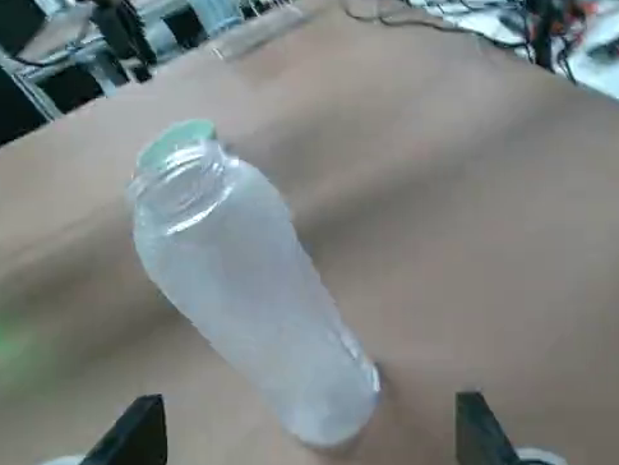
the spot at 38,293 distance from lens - 73cm
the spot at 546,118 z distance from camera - 55cm
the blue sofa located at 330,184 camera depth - Not in frame
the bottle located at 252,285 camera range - 27cm
